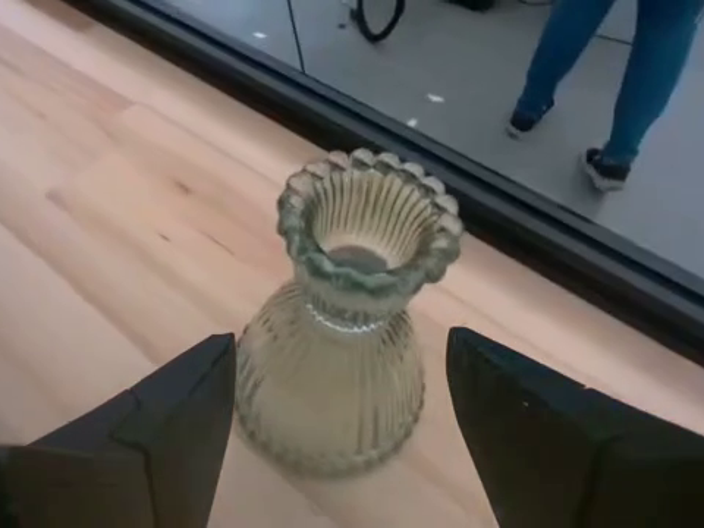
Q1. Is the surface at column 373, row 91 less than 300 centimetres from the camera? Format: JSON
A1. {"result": true}

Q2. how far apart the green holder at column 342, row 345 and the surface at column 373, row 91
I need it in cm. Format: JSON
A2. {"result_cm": 168.5}

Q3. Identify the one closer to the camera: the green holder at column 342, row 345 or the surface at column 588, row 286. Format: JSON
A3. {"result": "green holder at column 342, row 345"}

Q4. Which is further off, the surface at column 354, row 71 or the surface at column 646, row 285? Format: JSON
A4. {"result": "surface at column 354, row 71"}

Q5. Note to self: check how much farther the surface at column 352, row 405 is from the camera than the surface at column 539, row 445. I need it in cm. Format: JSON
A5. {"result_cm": 6.4}

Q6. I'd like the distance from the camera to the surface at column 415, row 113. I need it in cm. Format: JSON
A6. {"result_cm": 165.0}

